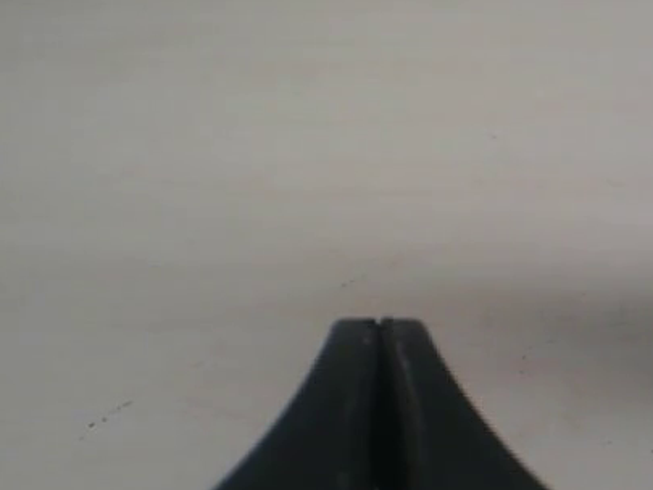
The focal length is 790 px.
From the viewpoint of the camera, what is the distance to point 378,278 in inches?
15.08

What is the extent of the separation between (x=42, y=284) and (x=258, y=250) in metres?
0.10

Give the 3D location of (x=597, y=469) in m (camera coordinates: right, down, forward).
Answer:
(0.101, 0.083, 0.301)

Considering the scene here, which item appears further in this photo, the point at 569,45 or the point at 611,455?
the point at 569,45

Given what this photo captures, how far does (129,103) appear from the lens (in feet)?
1.70

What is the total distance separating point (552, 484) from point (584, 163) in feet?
0.69

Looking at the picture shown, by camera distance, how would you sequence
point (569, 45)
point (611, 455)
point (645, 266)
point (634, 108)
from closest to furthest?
point (611, 455) < point (645, 266) < point (634, 108) < point (569, 45)

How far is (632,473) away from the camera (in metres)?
0.30

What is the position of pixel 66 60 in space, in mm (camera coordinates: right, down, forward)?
(-184, -132, 569)

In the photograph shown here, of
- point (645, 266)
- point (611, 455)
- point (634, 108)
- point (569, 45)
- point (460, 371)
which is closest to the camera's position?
point (611, 455)

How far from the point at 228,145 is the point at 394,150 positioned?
0.10 metres

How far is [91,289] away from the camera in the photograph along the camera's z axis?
389mm

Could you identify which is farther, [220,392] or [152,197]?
[152,197]

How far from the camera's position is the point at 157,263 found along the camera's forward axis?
40.0 cm

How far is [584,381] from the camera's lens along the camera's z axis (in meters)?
0.33

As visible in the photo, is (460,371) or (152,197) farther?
(152,197)

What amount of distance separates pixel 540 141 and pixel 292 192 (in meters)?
0.15

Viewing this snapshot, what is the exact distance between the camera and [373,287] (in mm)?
379

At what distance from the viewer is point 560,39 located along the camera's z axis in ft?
1.84

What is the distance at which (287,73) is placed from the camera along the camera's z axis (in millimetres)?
541

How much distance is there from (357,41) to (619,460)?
1.207 ft

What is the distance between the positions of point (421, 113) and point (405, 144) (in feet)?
0.12

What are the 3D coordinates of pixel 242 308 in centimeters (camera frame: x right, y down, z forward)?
(-3.8, 2.9, 37.3)
